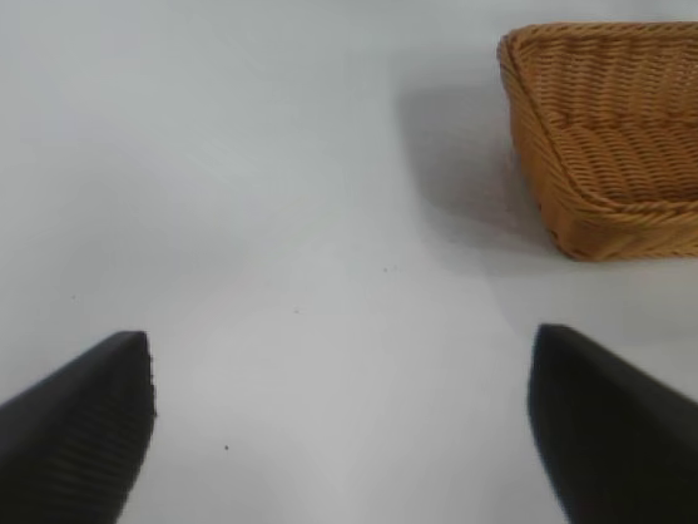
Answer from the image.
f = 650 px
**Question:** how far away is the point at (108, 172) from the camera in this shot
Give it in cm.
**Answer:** 48.4 centimetres

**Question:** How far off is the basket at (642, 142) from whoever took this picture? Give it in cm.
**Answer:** 52.0 centimetres

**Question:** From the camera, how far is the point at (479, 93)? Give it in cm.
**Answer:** 56.5 centimetres

